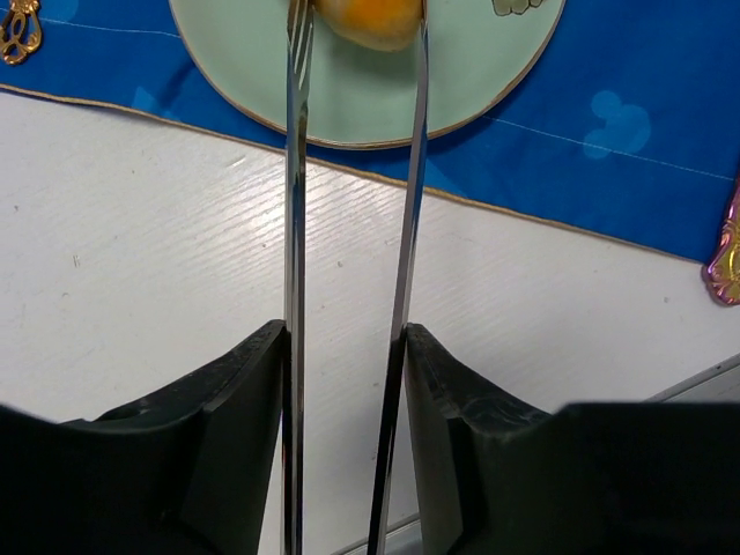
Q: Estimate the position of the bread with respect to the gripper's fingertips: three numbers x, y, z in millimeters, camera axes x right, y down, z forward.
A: 9, -129, 43
